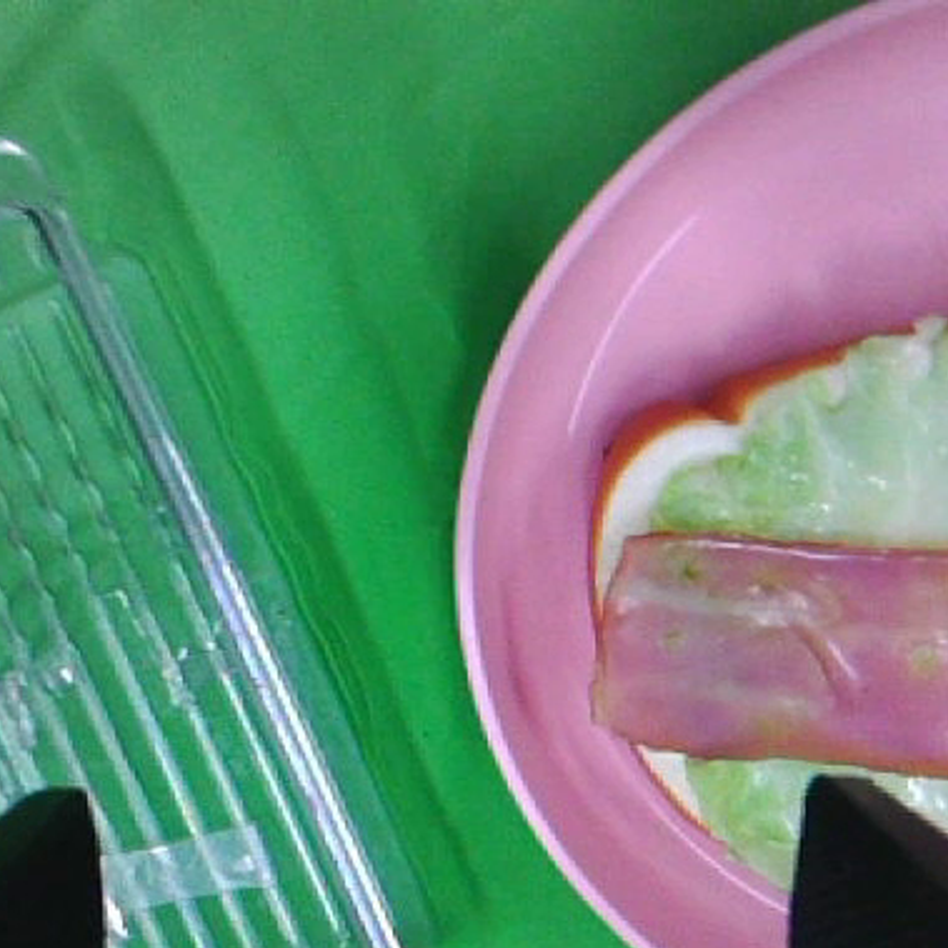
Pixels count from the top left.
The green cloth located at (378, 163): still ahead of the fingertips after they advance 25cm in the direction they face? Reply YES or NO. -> NO
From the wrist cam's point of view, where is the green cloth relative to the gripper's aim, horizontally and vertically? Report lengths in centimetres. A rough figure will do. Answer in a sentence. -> Move the gripper 1cm left and 6cm up.
